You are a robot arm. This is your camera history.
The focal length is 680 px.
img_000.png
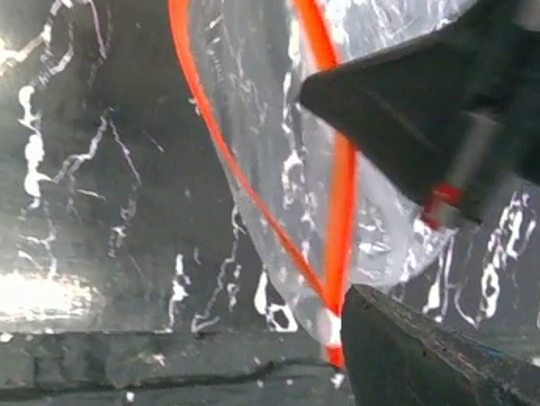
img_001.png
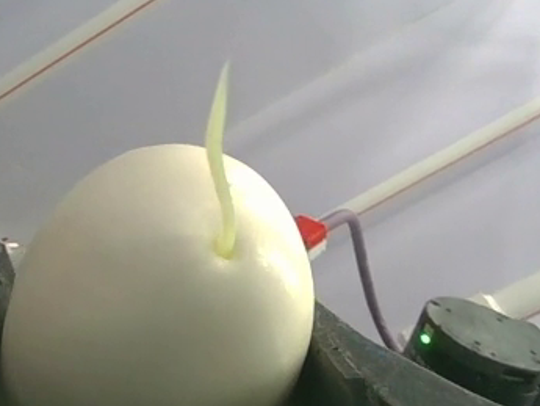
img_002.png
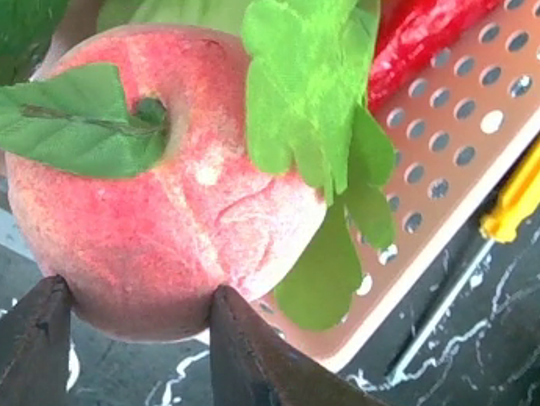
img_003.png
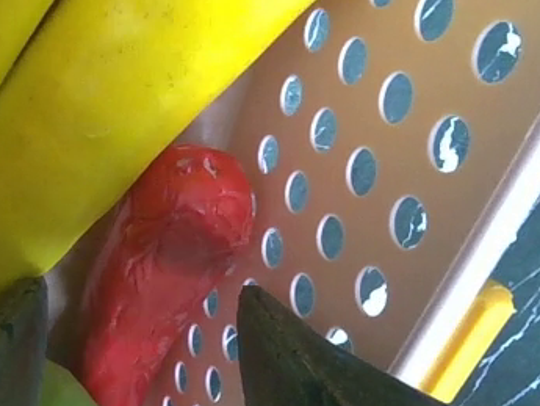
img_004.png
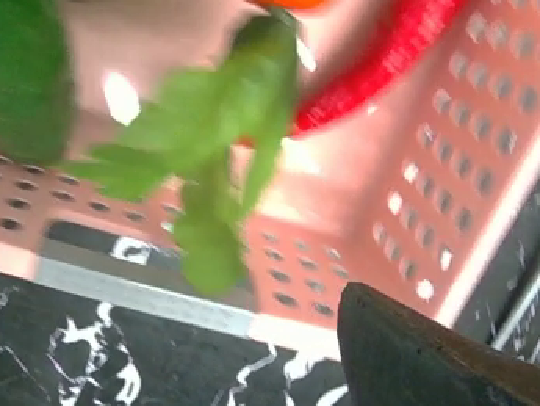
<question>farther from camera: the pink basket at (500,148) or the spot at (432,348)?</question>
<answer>pink basket at (500,148)</answer>
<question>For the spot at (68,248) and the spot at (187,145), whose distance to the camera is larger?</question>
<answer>spot at (68,248)</answer>
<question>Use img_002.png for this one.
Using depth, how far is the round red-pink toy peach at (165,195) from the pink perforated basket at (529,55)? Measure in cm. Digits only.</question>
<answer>17.6</answer>
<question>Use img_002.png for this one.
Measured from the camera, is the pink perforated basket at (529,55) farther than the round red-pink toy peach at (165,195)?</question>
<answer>yes</answer>
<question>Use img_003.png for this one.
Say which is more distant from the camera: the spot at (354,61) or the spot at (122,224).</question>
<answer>spot at (122,224)</answer>
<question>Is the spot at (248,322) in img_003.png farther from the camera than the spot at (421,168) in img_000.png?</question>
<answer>no</answer>
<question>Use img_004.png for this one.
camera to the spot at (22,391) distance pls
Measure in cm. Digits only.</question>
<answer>33.3</answer>
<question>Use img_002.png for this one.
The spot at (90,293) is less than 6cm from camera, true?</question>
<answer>no</answer>
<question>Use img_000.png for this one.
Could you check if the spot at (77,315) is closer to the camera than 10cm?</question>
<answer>no</answer>
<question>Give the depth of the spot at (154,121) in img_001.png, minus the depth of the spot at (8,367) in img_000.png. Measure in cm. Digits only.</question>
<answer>64.9</answer>
